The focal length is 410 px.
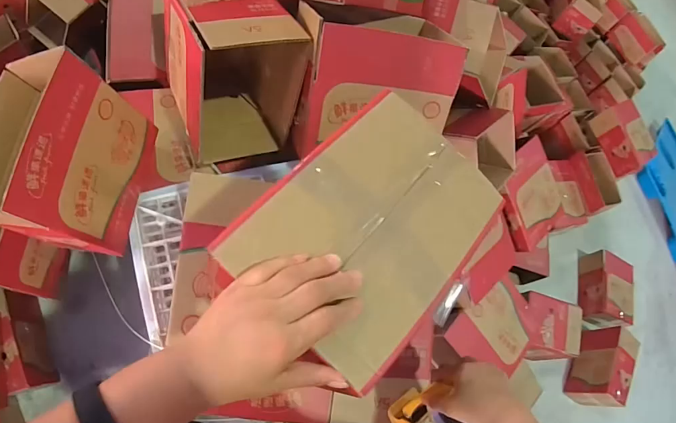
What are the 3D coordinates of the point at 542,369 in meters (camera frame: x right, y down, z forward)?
(1.000, 0.678, 1.672)

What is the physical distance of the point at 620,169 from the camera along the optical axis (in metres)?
1.600

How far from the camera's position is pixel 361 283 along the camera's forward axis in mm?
334

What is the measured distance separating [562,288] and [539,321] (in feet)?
2.389

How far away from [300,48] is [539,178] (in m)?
0.942

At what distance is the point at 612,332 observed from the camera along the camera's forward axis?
1.426m

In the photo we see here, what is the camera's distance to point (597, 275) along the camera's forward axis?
1.619m

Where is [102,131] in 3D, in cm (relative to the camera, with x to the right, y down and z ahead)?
(-36.3, -14.0, 57.1)

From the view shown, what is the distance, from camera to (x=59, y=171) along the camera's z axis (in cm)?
49.1

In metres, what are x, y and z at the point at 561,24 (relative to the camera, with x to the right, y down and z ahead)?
(1.292, -1.066, 1.893)

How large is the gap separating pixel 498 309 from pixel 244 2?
95.7 cm

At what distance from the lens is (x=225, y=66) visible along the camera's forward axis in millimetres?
938

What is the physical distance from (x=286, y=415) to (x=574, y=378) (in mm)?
1494

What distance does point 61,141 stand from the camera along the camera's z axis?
1.601 feet

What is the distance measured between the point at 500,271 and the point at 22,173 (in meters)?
1.126

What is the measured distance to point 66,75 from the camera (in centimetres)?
47.5

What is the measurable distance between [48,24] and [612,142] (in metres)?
2.238

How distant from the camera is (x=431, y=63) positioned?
0.670 m
